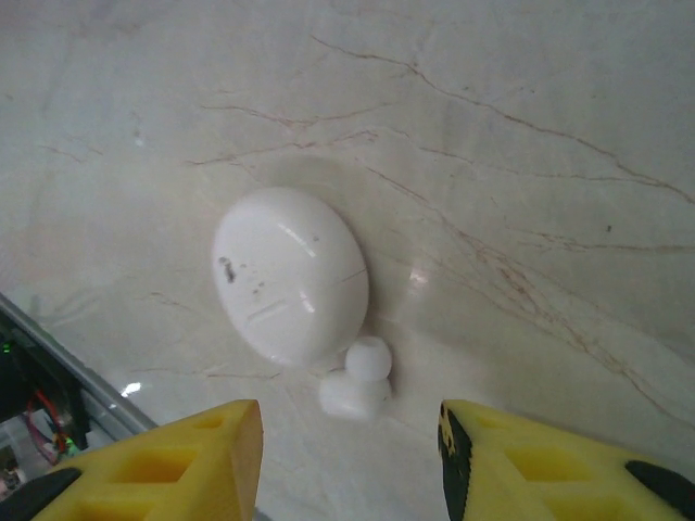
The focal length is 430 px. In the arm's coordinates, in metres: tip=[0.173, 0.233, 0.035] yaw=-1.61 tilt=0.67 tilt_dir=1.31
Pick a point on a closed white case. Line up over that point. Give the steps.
Closed white case: pixel (291, 272)
Where the gripper would land: (410, 368)
Gap right in the image ≈ -0.020 m
Gap up in the image ≈ 0.028 m
Image right, in the arm's axes = (cos(yaw), sin(yaw)) = (cos(-1.61), sin(-1.61)) = (-0.039, -0.999)
Image up, in the arm's axes = (-sin(yaw), cos(yaw)) = (0.999, -0.039)
Move = gap right * image right + gap up * image up = -0.020 * (-0.039, -0.999) + 0.028 * (0.999, -0.039) = (0.029, 0.019) m
Target = tip + move = (0.173, 0.233) + (0.029, 0.019) = (0.202, 0.252) m
Length of the move = sqrt(0.029^2 + 0.019^2) = 0.035 m
Lined up before moving (within 0.02 m)? 0.035 >= 0.02, so no
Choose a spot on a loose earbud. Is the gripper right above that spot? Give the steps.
Loose earbud: pixel (358, 379)
Where the gripper would land: (410, 368)
Gap right in the image ≈ -0.010 m
Gap up in the image ≈ -0.003 m
Image right, in the arm's axes = (cos(yaw), sin(yaw)) = (cos(-1.61), sin(-1.61)) = (-0.039, -0.999)
Image up, in the arm's axes = (-sin(yaw), cos(yaw)) = (0.999, -0.039)
Move = gap right * image right + gap up * image up = -0.010 * (-0.039, -0.999) + (-0.003) * (0.999, -0.039) = (-0.003, 0.010) m
Target = tip + move = (0.173, 0.233) + (-0.003, 0.010) = (0.170, 0.243) m
Length of the move = sqrt((-0.003)^2 + 0.010^2) = 0.010 m
Lined up (within 0.02 m)? 0.010 < 0.02, so yes
